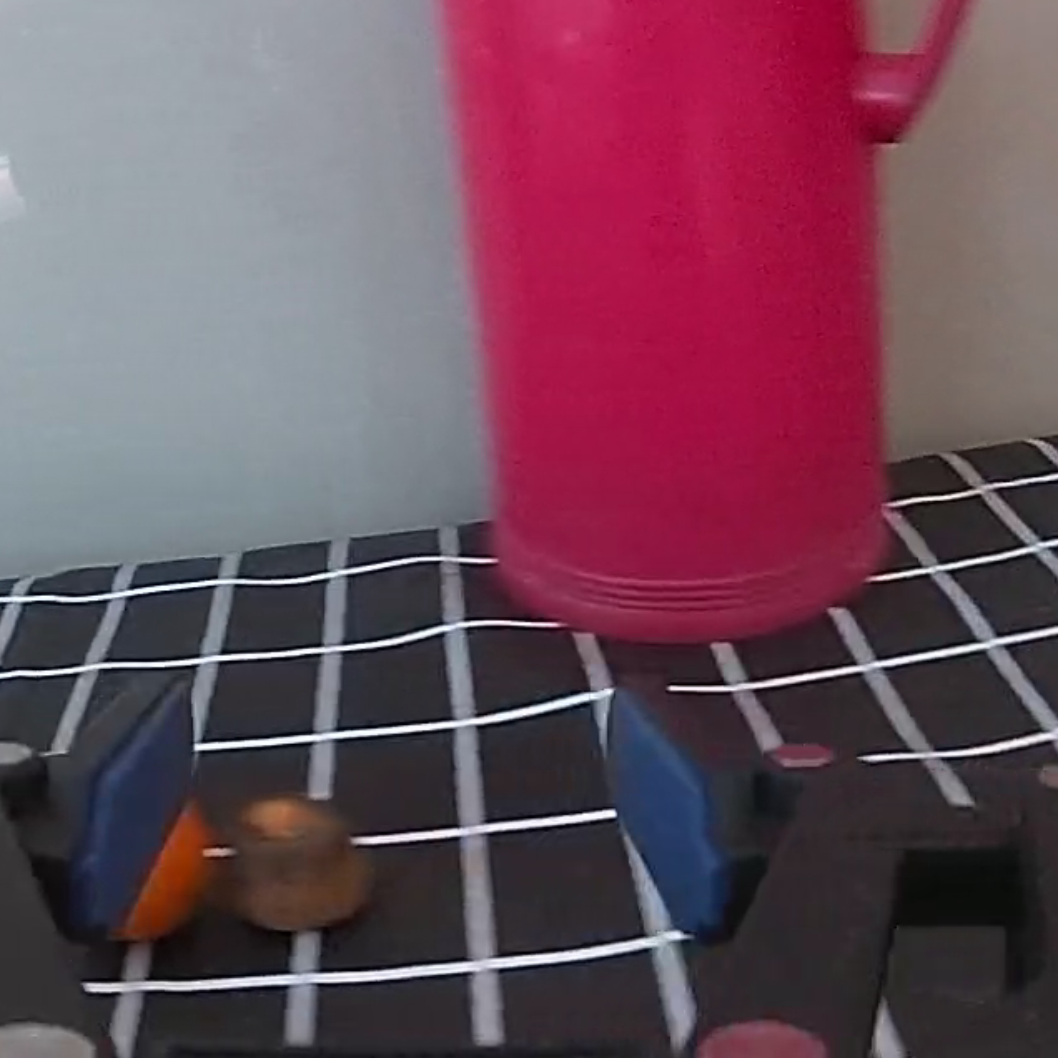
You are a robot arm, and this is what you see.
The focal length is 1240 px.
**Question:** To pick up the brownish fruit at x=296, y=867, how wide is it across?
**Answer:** 3.2 centimeters

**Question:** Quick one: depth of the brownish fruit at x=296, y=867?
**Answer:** 26.0 centimeters

